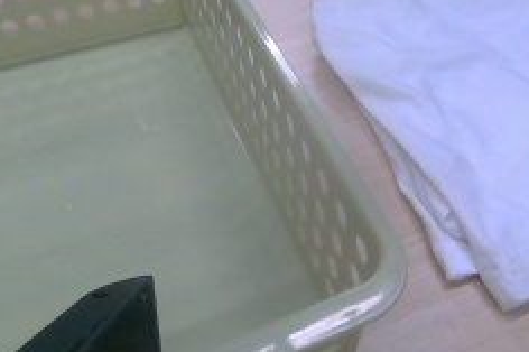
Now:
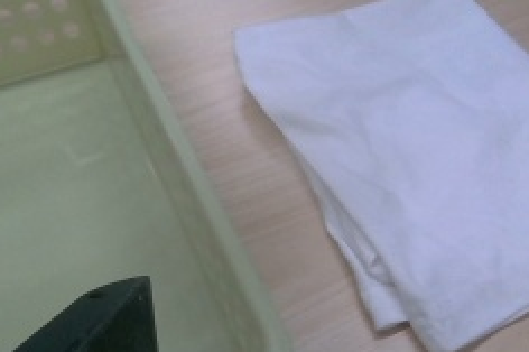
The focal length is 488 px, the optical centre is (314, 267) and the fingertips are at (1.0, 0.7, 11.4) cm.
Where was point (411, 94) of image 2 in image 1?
[480, 69]
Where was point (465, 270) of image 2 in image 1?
out of view
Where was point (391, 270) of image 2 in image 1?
[464, 225]
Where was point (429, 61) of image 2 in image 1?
[498, 40]
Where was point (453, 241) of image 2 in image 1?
[523, 202]
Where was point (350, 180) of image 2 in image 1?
[424, 143]
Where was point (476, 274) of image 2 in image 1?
out of view
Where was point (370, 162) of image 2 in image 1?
[443, 128]
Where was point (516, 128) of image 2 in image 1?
out of view
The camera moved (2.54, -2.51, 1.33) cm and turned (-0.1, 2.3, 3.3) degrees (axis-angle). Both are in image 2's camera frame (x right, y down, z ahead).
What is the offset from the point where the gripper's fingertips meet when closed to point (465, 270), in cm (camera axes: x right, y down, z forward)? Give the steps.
In image 1: out of view, so can't triangulate
Depth ≈ 21.6 cm
Right of the camera = (x − centre x) × depth ÷ focal length = (465 − 314) × 21.6 ÷ 488 = 6.7 cm
Down from the camera = (y − centre y) × depth ÷ focal length = (270 − 267) × 21.6 ÷ 488 = 0.1 cm
Offset = (right, down, depth) − fingertips = (6.7, 0.1, 21.6) − (1.0, 0.7, 11.4) = (5.7, -0.6, 10.2) cm
If I closed now, would that point be between the fingertips? no
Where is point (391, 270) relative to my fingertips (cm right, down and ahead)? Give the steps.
In image 1: (464, 225)
Lens distortion: small
With the camera's turn undone = (464, 225) rotated by (0.1, -2.3, -3.3) degrees = (440, 217)
Parallax in y = 217 − 270 = -53 px
Pixels from centre = 217 − 267 = -50 px
Depth = (focal length × move down − pixels from centre × move ahead) ÷ parallax = (488 × (-2.51) − (-50) × 1.33) ÷ (-53) = (-1224.88 − (-66.5)) ÷ (-53) = -1158.38 ÷ (-53) = 21.9 cm
Right of the camera = (x − centre x) × depth ÷ focal length = (391 − 314) × 21.9 ÷ 488 = 3.5 cm
Down from the camera = (y − centre y) × depth ÷ focal length = (270 − 267) × 21.9 ÷ 488 = 0.1 cm
Offset = (right, down, depth) − fingertips = (3.5, 0.1, 21.9) − (1.0, 0.7, 11.4) = (2.5, -0.6, 10.5) cm
If I closed now, would that point be between the fingertips? no
